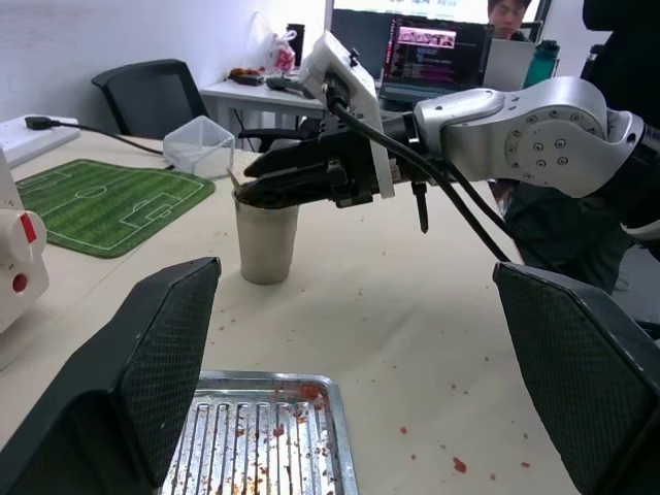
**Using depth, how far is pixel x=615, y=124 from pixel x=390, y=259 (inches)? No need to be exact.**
It comes to 9 in.

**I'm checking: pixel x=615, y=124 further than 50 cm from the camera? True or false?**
False.

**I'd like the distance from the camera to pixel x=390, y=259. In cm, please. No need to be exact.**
Close to 43 cm.

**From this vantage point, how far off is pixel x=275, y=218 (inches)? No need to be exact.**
That's 13 in.

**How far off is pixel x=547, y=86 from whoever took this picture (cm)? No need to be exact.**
About 27 cm.

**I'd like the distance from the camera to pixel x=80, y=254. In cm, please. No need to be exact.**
41 cm or so.

